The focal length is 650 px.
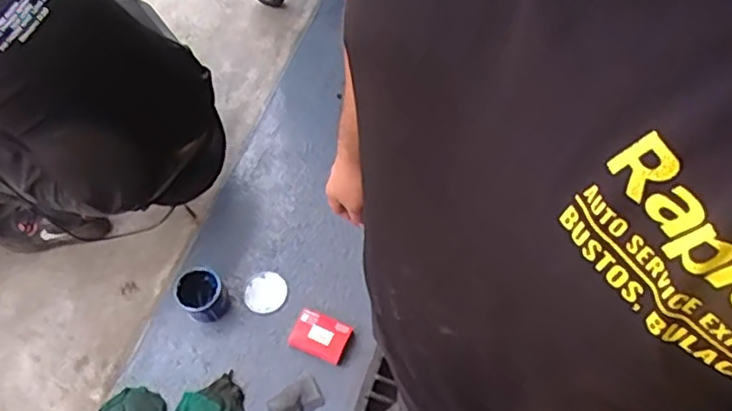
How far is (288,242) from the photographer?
1.598 m

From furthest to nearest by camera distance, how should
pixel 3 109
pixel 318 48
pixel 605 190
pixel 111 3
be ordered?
pixel 318 48 → pixel 111 3 → pixel 3 109 → pixel 605 190

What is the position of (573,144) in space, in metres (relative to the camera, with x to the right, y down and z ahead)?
(0.072, -0.021, 0.224)

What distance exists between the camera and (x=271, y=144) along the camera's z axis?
5.621ft

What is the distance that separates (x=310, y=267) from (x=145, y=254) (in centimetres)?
39.8

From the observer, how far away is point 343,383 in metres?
1.430

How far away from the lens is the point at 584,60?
0.697 feet

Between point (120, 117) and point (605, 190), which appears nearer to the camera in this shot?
point (605, 190)

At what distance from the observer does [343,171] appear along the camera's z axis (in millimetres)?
742

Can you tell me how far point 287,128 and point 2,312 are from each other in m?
0.858

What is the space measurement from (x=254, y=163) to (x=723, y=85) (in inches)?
62.32

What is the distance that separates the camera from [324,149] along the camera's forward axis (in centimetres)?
172.7

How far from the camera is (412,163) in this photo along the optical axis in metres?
0.327

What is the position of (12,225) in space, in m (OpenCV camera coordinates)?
(-0.865, 0.048, 1.590)

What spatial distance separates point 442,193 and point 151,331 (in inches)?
53.21

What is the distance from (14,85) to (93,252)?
561 mm

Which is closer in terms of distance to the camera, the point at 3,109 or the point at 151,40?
the point at 3,109

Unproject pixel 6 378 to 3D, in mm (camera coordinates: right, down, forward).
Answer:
(-792, 381, 1432)

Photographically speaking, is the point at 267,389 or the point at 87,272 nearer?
the point at 267,389

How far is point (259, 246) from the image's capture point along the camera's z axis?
5.204 ft

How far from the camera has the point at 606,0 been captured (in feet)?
0.653

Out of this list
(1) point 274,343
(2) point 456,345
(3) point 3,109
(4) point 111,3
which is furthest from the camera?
(1) point 274,343

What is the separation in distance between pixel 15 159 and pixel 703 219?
1368 millimetres
